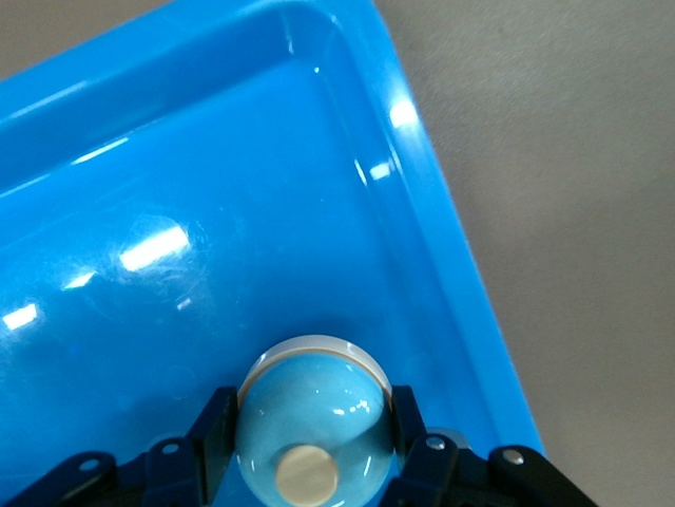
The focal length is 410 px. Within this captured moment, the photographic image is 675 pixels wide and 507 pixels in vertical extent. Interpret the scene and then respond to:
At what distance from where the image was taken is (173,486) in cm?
9.0

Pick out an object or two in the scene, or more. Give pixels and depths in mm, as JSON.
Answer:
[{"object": "blue bell", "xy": [307, 425], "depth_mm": 132}]

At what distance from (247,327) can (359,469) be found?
0.078 m

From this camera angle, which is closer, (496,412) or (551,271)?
(496,412)

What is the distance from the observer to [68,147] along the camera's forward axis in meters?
0.167

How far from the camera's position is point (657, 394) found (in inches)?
7.31

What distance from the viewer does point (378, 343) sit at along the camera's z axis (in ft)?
0.592

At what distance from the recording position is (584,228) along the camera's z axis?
0.176 meters

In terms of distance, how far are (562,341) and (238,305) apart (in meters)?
0.146

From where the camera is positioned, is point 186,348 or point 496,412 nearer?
point 496,412

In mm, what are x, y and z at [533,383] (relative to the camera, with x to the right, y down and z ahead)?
(88, 59, 186)

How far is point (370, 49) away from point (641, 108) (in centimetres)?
12.1

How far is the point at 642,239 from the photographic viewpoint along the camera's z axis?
17.7 centimetres

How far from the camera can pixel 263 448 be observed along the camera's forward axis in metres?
0.134

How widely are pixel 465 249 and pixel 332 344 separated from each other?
6.0cm

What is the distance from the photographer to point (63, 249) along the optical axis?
0.178 m

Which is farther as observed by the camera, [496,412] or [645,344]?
[645,344]

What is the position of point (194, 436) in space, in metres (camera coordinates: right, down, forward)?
(-0.043, 0.053, 0.119)
